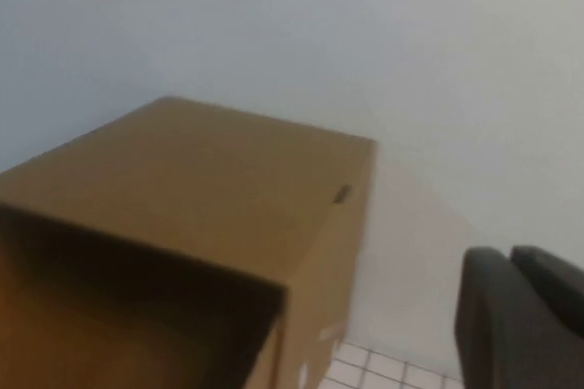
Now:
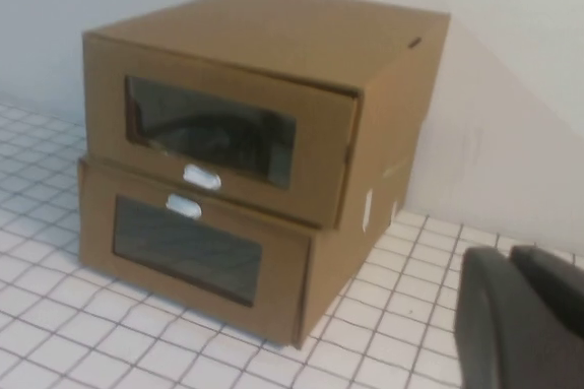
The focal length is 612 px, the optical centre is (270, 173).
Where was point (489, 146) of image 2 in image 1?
[431, 283]
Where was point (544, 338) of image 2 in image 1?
on the gripper
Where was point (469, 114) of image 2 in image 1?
[410, 250]
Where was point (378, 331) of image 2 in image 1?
out of view
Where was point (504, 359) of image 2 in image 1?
on the gripper
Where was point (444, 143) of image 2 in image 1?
[385, 277]
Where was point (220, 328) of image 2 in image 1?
out of view
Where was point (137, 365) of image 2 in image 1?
out of view
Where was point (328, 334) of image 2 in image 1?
out of view
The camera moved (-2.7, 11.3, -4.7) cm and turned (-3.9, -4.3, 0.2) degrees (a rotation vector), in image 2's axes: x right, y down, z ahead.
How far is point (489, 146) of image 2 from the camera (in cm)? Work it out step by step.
In image 1: (431, 283)
Lens distortion: small
With the camera's turn undone = (431, 283) rotated by (3.9, 4.3, -0.2) degrees = (480, 242)
Parallax in y = 242 - 146 = 96 px
Pixels from centre = 242 - 173 = 69 px
Depth = (focal length * move down - pixels from centre * move ahead) / parallax = (612 * 11.3 - 69 * (-4.7)) / 96 = (6915.6 - (-324.3)) / 96 = 7239.9 / 96 = 75.4 cm
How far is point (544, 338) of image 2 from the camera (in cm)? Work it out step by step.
In image 1: it moves with the camera, so can't triangulate
Depth ~ 8.1 cm
